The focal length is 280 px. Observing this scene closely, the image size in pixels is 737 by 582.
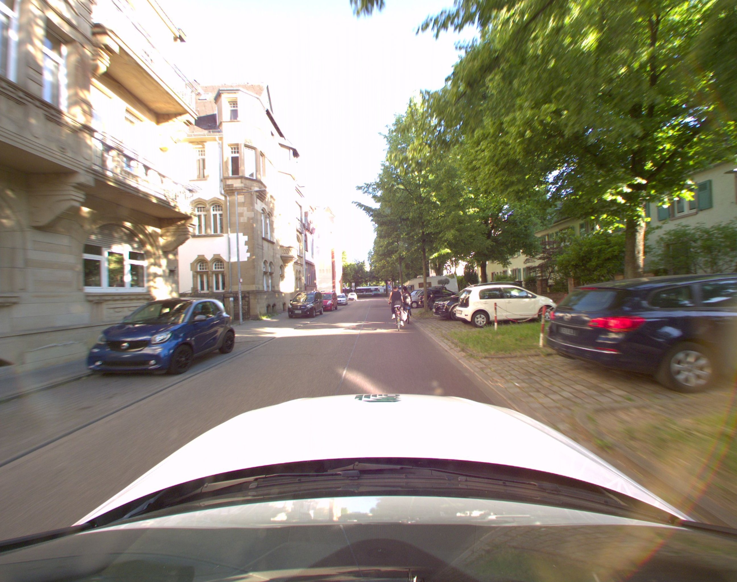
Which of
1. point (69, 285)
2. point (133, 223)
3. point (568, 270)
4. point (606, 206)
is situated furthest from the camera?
point (568, 270)

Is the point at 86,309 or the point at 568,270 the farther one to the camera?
the point at 568,270

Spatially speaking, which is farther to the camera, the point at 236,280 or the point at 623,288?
the point at 236,280

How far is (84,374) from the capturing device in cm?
554

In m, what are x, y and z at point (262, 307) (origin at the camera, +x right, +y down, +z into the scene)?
(-7.25, 1.14, 17.92)

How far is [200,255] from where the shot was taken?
682 inches

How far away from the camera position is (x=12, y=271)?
574 cm

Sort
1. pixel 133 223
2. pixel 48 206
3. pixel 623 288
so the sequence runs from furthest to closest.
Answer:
1. pixel 133 223
2. pixel 48 206
3. pixel 623 288

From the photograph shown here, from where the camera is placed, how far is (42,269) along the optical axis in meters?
6.15

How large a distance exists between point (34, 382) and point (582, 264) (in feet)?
76.3

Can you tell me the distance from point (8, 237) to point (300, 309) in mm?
12398

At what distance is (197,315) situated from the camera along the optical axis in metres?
6.20

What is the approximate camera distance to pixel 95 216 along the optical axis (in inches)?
291

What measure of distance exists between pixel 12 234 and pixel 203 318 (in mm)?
4067

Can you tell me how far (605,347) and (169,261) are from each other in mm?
12414

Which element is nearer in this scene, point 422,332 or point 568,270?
point 422,332

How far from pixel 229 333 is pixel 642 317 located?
8.55m

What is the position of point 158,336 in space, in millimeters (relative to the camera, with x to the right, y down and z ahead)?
(-4330, 934, 5551)

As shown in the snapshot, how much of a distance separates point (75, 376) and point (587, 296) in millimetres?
9298

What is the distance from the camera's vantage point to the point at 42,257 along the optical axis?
6.18 metres

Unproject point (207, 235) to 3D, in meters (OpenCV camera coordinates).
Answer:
(-10.37, -3.31, 17.17)

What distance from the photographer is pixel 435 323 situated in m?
12.0

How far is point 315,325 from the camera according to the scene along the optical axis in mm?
13201
